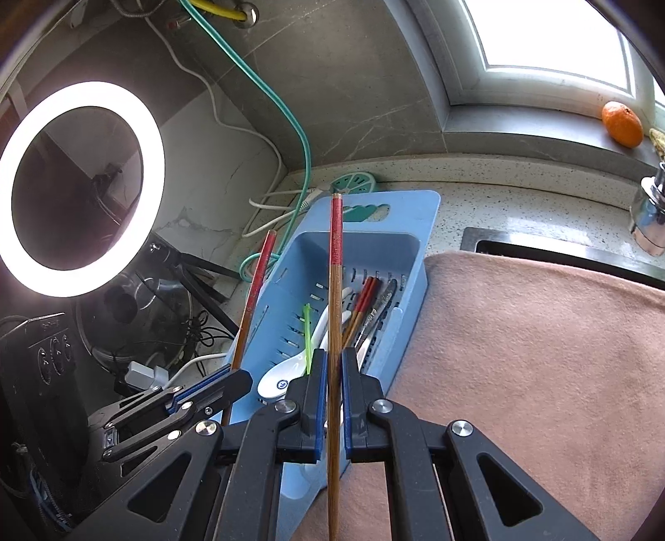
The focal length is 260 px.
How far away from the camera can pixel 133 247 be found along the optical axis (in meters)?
0.253

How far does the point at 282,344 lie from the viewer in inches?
12.70

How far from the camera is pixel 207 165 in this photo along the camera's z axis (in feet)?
1.266

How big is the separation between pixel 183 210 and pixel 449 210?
0.430 meters

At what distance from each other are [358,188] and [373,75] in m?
0.194

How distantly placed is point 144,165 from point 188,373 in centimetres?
37.4

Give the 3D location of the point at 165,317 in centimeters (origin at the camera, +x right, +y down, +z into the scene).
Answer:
(-39.2, 6.5, 50.2)

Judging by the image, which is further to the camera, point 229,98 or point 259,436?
point 229,98

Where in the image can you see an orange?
[621, 123]

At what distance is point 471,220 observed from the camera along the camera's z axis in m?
0.302

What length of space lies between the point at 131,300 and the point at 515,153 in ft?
2.318

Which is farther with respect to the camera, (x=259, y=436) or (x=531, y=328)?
(x=531, y=328)

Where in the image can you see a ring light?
(79, 187)

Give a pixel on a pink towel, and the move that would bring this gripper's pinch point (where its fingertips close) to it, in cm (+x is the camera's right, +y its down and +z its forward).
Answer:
(540,353), offset (17.2, 1.7, 2.9)

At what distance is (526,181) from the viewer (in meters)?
0.268

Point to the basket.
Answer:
(415, 253)

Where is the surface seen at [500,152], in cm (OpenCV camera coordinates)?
(23.3, -19.2, 26.7)

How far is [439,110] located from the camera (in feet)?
0.913

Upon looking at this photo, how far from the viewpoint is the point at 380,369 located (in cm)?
17.9

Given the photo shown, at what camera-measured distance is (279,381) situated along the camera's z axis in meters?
0.282

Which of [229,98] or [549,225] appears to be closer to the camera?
[549,225]
